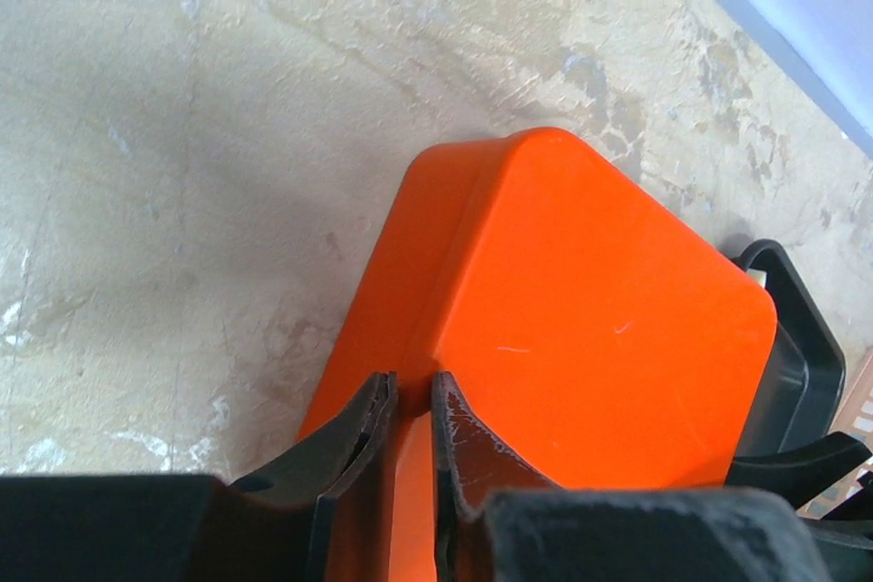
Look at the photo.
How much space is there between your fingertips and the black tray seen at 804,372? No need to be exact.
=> 18 in
